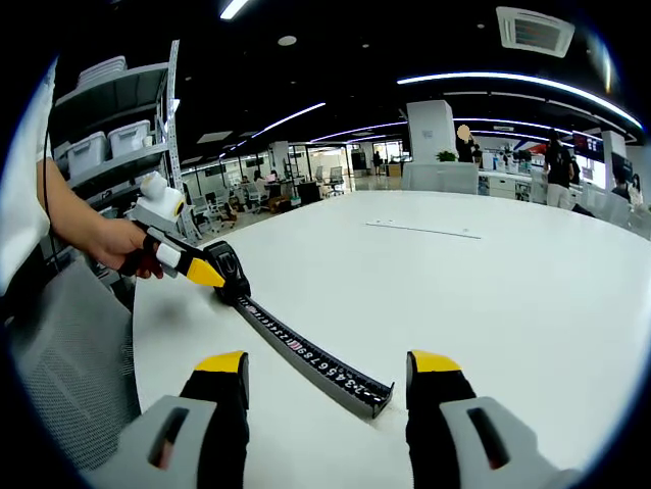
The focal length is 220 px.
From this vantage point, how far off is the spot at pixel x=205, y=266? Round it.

Approximately 10 in

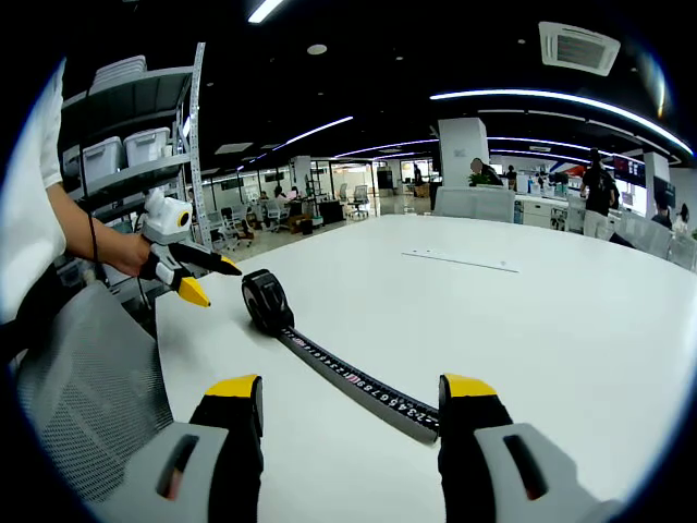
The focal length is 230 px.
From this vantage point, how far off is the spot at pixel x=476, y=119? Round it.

Approximately 155 in

